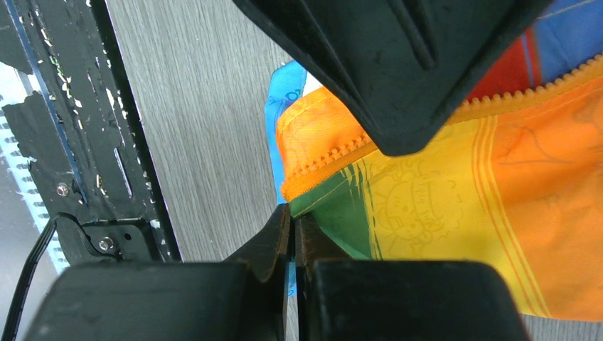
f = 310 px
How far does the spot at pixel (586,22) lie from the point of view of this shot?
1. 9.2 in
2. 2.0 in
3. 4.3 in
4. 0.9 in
3. 4.3 in
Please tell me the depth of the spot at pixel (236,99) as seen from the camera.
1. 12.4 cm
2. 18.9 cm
2. 18.9 cm
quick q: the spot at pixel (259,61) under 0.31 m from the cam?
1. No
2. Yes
2. Yes
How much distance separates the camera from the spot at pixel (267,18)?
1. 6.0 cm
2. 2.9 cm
1. 6.0 cm
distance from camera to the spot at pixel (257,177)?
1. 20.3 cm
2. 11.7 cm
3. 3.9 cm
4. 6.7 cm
1. 20.3 cm
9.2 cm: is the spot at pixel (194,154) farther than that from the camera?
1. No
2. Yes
2. Yes
